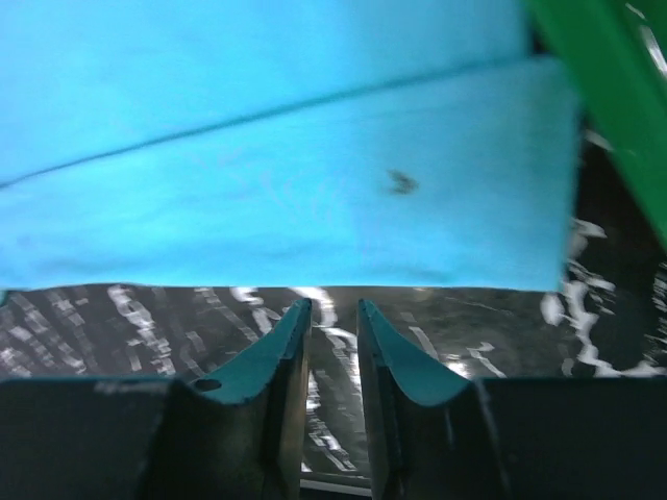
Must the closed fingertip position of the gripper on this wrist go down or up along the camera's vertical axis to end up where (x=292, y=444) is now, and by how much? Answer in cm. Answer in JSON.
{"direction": "down", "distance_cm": 3.1}

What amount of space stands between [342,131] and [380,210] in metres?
0.040

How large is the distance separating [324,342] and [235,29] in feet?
0.573

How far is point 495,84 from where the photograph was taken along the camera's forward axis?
0.148 metres

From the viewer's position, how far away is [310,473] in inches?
13.44

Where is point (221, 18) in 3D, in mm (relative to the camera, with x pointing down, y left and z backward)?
(-103, 51, -176)

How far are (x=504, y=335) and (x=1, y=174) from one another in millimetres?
361

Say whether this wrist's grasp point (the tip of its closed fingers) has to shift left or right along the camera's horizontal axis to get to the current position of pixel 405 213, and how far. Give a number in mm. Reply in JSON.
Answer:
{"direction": "right", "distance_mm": 33}

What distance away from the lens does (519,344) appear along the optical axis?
200mm

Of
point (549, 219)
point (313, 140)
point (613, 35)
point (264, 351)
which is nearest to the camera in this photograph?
point (264, 351)

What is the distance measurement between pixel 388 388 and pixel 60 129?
0.268m

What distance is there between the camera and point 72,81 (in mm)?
227

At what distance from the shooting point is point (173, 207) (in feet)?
0.799

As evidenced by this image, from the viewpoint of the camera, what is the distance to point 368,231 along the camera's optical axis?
200 millimetres

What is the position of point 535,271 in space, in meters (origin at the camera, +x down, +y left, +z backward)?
(0.007, -0.086, -0.176)

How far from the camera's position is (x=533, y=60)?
140 millimetres

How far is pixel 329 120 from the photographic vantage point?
18.0cm

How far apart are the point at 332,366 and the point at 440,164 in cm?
15.0

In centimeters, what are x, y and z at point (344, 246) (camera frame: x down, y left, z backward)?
(-0.4, -0.3, -21.0)

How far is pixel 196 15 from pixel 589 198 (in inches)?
7.17

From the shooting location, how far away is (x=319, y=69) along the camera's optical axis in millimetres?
171

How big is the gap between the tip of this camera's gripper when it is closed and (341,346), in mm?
107

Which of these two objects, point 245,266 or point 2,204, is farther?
point 2,204

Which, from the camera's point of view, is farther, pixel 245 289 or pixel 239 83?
pixel 245 289

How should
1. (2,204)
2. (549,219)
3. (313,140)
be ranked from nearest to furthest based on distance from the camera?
(549,219), (313,140), (2,204)

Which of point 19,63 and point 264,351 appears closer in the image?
point 264,351

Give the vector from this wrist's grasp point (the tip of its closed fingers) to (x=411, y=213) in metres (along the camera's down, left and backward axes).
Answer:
(-0.038, -0.035, -0.037)
